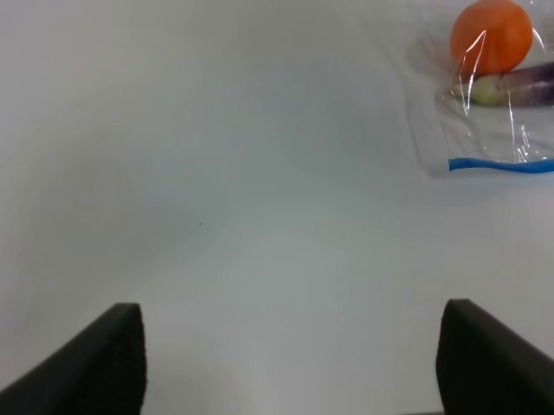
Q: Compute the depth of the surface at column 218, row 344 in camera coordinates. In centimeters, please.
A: ~39.4 cm
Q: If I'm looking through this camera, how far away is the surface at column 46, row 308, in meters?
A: ~0.398 m
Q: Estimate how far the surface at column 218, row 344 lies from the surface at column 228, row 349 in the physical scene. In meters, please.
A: ~0.008 m
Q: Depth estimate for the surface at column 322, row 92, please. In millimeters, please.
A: ~474 mm
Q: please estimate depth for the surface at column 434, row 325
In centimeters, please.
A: ~40.6 cm
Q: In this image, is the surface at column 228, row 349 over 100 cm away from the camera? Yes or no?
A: no
